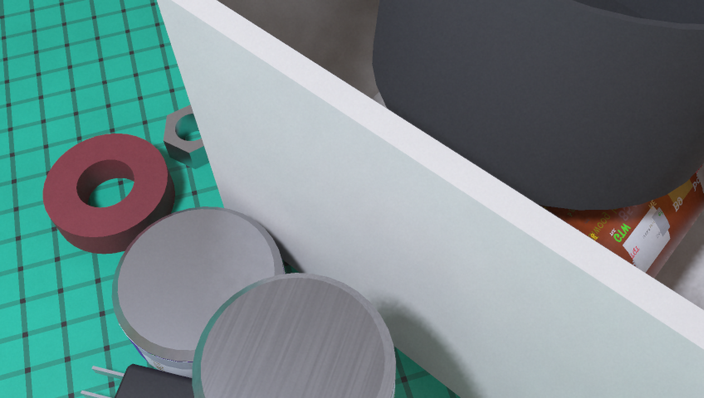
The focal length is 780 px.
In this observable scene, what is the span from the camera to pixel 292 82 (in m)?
0.272

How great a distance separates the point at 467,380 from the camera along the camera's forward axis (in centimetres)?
35.8

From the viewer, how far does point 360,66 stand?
1.457ft

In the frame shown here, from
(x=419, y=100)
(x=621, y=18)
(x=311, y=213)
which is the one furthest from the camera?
(x=311, y=213)

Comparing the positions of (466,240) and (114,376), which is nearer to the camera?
(466,240)

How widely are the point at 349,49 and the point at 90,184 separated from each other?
0.550ft

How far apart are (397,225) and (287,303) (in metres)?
0.051

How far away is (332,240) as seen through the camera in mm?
352

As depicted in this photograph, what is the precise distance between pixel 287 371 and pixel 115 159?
0.705 feet

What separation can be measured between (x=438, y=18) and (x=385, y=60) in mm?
54

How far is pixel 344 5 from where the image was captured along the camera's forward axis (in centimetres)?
39.3

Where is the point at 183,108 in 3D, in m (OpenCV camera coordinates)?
(-0.100, -0.054, 0.462)

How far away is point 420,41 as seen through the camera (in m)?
0.302

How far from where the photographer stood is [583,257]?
9.07 inches

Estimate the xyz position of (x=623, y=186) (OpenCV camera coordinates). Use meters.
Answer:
(0.108, -0.005, 0.311)

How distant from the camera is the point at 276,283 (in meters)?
0.296

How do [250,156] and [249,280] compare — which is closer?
[250,156]
